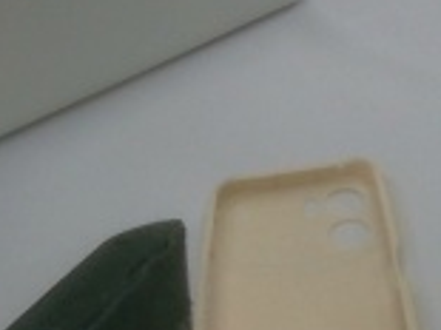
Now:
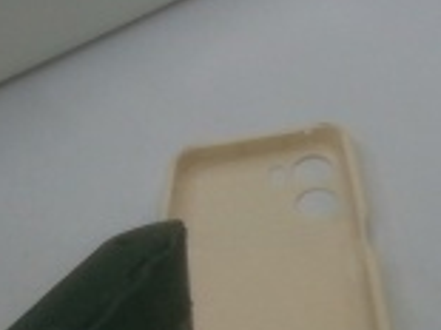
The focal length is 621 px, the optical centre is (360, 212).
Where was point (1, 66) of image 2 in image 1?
[49, 100]
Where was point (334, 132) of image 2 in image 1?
[365, 167]
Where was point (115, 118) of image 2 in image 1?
[156, 149]
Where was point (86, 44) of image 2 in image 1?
[128, 79]
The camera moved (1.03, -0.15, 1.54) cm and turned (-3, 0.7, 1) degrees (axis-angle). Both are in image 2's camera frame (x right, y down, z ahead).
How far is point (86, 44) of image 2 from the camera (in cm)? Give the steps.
In image 1: (128, 79)
Lens distortion: small
Without the rotation = (128, 79) rotated by (3, -0.7, -1) degrees = (114, 48)
Shift in x = 114 - 86 = 28 px
Pixels from centre = 114 - 360 = -246 px
Depth = (focal length × move right - pixels from centre × move ahead) / shift = (621 × 1.03 - (-246) × 1.54) / 28 = (639.63 - (-378.84)) / 28 = 1018.47 / 28 = 36.4 cm
